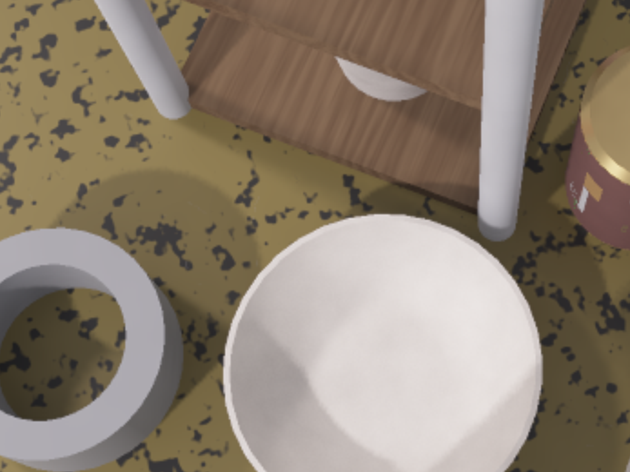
1. distance camera the surface at x=371, y=316
Answer in centimetres. Tell me briefly.
Roughly 72.9 cm from the viewpoint.
2. The surface at x=171, y=391 is how far from the surface at x=238, y=231 in centimetres? Tell me briefly.
About 9.1 cm, straight-line.
3. What is the true 3D distance from the surface at x=262, y=146 to the surface at x=100, y=40 in centimetres? Tell me briefly.
10.9 cm or so.
4. What's the distance from my viewpoint to the surface at x=296, y=282 in centimetres? Tell me briefly.
Roughly 71.9 cm from the viewpoint.
5. How far does the surface at x=171, y=391 lie from the point of view of this shot in centimetres? Tell me briefly.
It's roughly 72.3 cm from the lens.
6. Let me know whether the surface at x=100, y=40 is farther from the camera than 200 cm. Answer yes or no.
No
